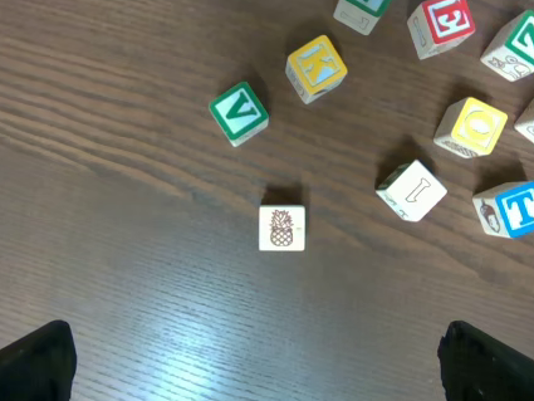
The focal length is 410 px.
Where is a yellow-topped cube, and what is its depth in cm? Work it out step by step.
Location: (317, 68)
Endpoints: (301, 47), (328, 91)
Size in pixels = √((328 − 301)² + (91 − 47)²) = 52 px
Physical size ≈ 3.4 cm
Distance = focal length × physical size ÷ size in pixels = 410 × 3.4 ÷ 52 = 26.8 cm
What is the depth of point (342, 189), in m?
0.300
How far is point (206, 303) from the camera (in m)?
0.303
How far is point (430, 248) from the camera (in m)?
0.300
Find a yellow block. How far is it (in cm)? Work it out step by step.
Location: (481, 120)
Endpoints: (468, 147), (489, 106)
Size in pixels = √((489 − 468)² + (147 − 106)²) = 46 px
Physical size ≈ 3.1 cm
Distance = focal length × physical size ÷ size in pixels = 410 × 3.1 ÷ 46 = 27.6 cm
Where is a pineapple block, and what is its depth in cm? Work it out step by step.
Location: (283, 219)
Endpoints: (259, 228), (304, 228)
Size in pixels = 304 − 259 = 45 px
Physical size ≈ 3.0 cm
Distance = focal length × physical size ÷ size in pixels = 410 × 3.0 ÷ 45 = 27.3 cm
